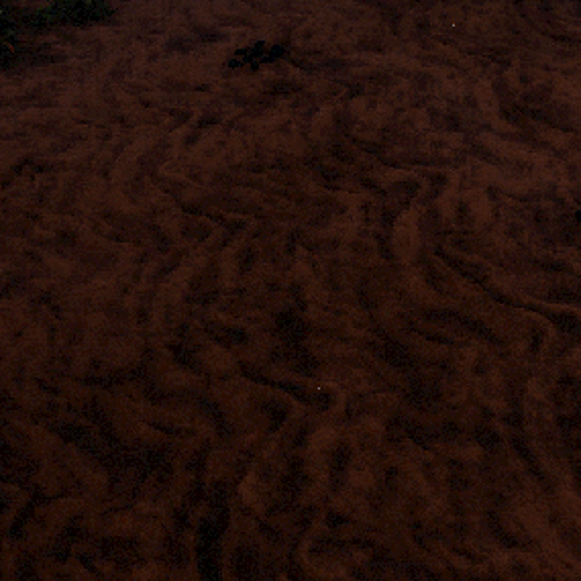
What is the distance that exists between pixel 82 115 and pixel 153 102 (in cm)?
53

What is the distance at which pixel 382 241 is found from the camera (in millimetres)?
3847

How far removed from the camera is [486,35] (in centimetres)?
595

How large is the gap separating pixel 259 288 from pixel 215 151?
56.3 inches

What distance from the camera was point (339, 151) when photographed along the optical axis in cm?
459

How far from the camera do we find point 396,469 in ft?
9.00

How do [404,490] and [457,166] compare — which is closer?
[404,490]

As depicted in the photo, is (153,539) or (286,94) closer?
(153,539)

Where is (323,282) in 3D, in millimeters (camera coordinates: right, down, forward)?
(195, -48, 3608)

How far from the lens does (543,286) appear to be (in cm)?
354

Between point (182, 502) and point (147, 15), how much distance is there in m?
5.13

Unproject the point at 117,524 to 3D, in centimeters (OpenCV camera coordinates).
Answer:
(-67, 92, 265)

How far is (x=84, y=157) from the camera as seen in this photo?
457 cm

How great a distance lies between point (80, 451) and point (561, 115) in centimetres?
415

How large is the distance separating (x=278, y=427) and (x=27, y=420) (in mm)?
1117

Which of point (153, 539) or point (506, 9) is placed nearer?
point (153, 539)

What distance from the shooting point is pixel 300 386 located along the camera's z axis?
3.09 metres

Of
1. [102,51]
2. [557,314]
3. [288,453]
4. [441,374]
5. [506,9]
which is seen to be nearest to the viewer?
[288,453]

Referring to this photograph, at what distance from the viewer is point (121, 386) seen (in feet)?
10.3

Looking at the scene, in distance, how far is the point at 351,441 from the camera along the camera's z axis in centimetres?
283

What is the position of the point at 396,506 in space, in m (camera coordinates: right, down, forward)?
(0.44, 0.88, 2.62)

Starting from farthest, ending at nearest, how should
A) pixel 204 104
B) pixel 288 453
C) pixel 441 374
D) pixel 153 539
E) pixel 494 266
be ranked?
pixel 204 104 → pixel 494 266 → pixel 441 374 → pixel 288 453 → pixel 153 539

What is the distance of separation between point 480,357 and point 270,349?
105 centimetres
